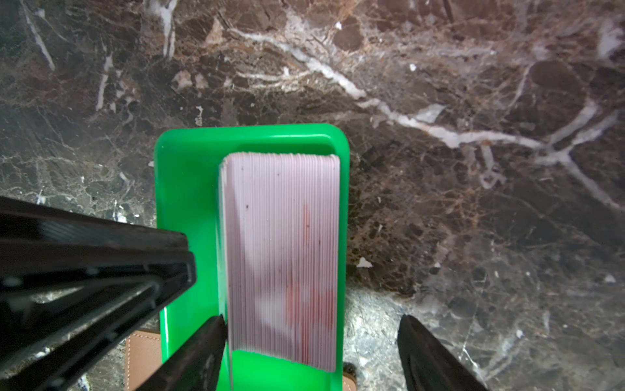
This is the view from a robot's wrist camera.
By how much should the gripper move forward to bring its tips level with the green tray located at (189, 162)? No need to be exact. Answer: 5 cm
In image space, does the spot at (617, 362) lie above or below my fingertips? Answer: Below
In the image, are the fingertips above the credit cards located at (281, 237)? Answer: No
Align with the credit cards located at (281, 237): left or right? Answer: Left
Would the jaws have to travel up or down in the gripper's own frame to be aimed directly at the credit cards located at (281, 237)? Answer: Up
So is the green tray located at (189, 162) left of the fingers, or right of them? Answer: Left
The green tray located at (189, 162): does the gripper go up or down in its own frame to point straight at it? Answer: Up
